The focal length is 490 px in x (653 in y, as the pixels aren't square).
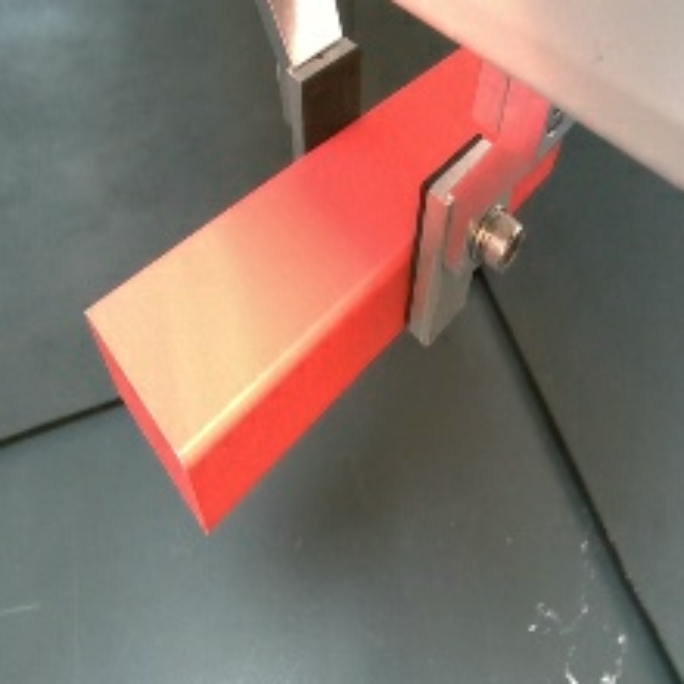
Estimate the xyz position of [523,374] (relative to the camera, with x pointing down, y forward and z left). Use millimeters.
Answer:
(14, 282, -106)

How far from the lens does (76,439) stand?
26.4 centimetres

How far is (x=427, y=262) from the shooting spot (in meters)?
0.122

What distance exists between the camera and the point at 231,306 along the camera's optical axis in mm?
114

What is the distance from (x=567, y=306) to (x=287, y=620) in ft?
0.622

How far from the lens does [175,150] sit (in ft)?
0.825

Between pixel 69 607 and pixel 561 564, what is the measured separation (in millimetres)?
236

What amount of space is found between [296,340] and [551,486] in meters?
0.194

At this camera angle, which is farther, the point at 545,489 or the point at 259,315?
the point at 545,489

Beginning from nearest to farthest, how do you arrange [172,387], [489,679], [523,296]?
[172,387] → [489,679] → [523,296]

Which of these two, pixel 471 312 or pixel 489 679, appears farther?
pixel 471 312

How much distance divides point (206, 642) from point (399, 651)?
88mm

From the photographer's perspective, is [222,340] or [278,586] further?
[278,586]

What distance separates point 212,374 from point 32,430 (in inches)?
8.37

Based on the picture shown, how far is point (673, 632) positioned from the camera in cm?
20.8

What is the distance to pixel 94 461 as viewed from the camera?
0.848ft

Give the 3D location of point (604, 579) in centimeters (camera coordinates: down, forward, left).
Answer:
(8.6, 23.1, -12.7)

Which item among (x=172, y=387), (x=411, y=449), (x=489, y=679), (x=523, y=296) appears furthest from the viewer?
(x=523, y=296)

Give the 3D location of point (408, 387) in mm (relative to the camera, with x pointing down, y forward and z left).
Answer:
(19, 278, -38)

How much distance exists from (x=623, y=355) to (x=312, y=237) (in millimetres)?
188

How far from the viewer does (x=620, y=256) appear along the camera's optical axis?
0.817ft

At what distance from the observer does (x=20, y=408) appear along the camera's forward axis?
0.255 meters

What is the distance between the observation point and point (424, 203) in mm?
118
